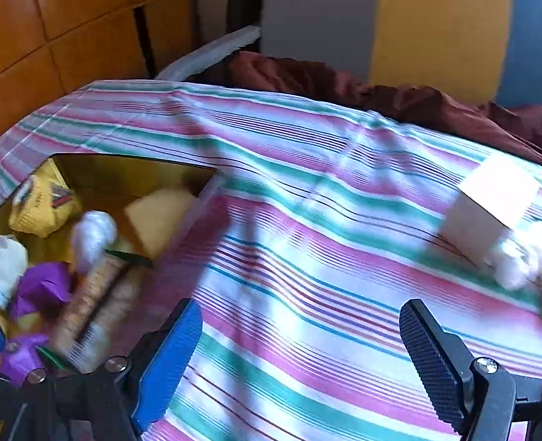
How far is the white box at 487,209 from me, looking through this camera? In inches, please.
Seen from the camera, the white box at 487,209 lies at a depth of 6.9 in.
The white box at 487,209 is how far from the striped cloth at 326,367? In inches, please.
From the striped cloth at 326,367 to the white box at 487,209 it is 6.1 in.
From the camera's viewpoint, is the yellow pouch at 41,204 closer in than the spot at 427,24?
yes
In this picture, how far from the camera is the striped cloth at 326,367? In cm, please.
Looking through the camera, the striped cloth at 326,367 is about 16.4 cm away.
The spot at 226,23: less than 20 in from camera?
no
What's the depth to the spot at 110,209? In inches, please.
The range from the camera to the spot at 110,209 is 11.4 in.
